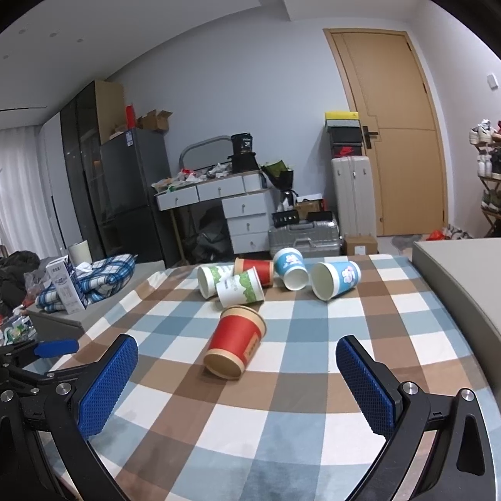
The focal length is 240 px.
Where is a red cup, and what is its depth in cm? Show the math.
Location: (238, 334)
Endpoints: (214, 331), (254, 353)
Span in pixels = √((254 − 214)² + (353 − 331)²) = 46 px
True span ≈ 5.9 cm
Depth = focal length × true span ÷ span in pixels = 240 × 5.9 ÷ 46 = 30.8 cm
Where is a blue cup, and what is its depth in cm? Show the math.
Location: (290, 266)
Endpoints: (278, 273), (304, 265)
Span in pixels = √((304 − 278)² + (273 − 265)²) = 27 px
True span ≈ 5.8 cm
Depth = focal length × true span ÷ span in pixels = 240 × 5.8 ÷ 27 = 51.6 cm
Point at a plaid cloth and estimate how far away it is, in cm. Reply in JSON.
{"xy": [285, 432], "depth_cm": 19.8}
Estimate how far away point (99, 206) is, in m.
2.28
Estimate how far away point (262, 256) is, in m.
1.92
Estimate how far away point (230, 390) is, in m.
0.27
